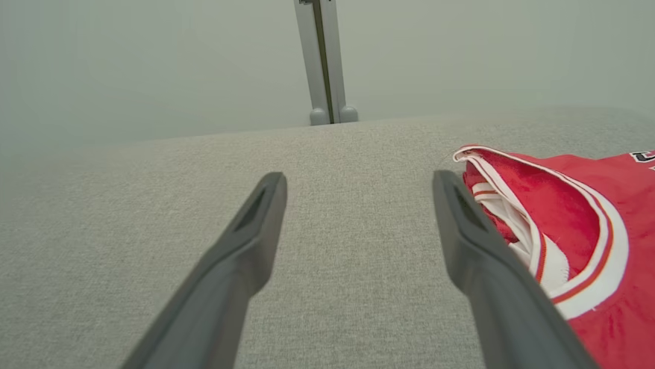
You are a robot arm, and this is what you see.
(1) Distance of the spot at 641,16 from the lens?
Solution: 26.3 inches
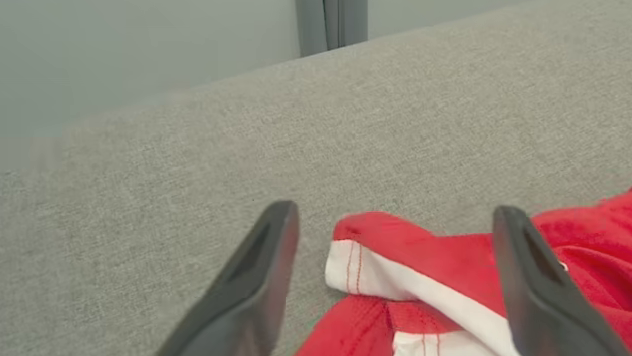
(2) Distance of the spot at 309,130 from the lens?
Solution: 12.1 inches
